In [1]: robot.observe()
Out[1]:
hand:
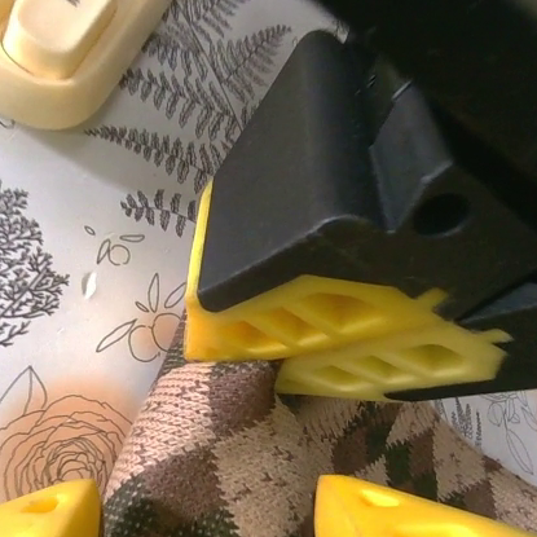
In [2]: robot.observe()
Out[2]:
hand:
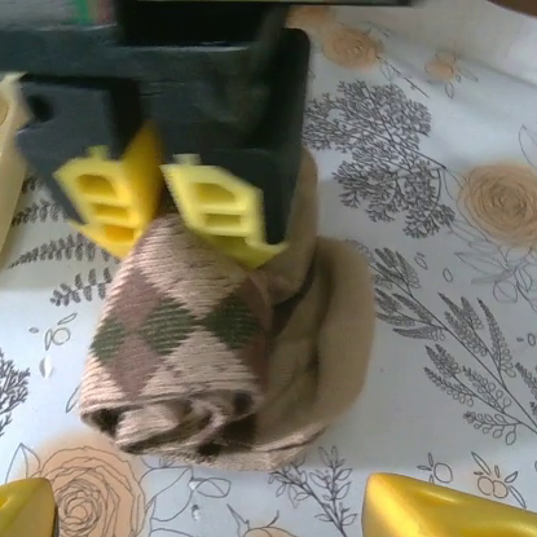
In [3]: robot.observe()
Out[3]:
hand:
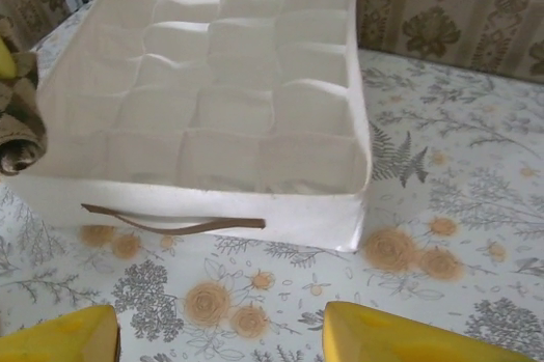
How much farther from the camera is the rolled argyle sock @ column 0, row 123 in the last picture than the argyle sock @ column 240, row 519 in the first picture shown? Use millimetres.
124mm
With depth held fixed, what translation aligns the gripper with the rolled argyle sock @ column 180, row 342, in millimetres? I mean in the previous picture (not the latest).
6mm to the left, then 14mm up
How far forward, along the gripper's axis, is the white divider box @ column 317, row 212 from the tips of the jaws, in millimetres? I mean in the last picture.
193mm
